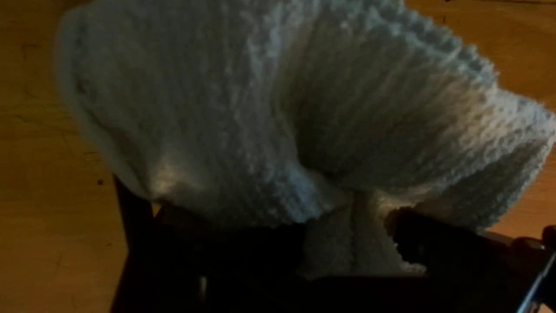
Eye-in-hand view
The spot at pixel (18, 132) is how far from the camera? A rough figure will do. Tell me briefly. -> 235 mm, roughly.
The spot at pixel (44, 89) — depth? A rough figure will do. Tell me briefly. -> About 228 mm.
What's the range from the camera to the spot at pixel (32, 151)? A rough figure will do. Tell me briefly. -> Close to 240 mm.
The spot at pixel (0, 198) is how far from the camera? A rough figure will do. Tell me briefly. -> Around 248 mm.
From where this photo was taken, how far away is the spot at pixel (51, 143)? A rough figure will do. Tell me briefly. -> About 239 mm.
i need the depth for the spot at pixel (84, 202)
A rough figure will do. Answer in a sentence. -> The camera is 254 mm from the spot at pixel (84, 202).
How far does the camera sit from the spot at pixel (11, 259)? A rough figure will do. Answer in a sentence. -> It's 263 mm away.
